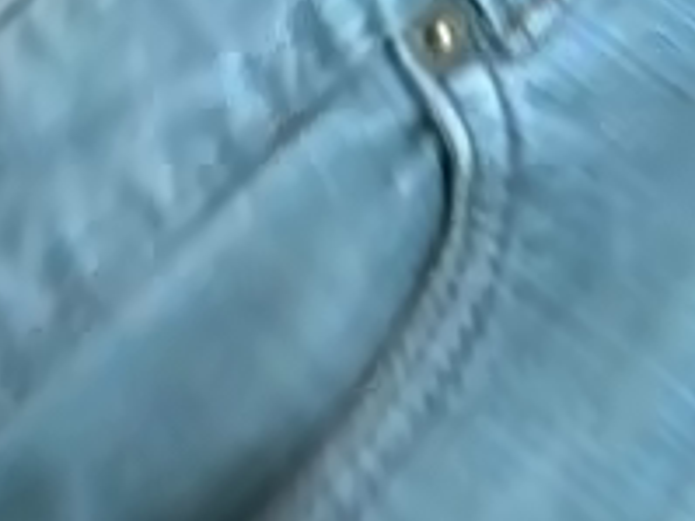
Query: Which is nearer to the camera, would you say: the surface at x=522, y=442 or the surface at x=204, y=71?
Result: surface at x=204, y=71
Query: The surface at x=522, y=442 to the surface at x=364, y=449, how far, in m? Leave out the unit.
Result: 0.028
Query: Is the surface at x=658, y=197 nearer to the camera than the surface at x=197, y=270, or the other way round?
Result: surface at x=197, y=270
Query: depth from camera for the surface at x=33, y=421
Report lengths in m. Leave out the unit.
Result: 0.165
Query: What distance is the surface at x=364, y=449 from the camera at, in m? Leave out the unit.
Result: 0.187
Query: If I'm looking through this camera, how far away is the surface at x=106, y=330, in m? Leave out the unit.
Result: 0.166
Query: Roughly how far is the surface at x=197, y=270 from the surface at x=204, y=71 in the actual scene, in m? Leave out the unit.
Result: 0.029
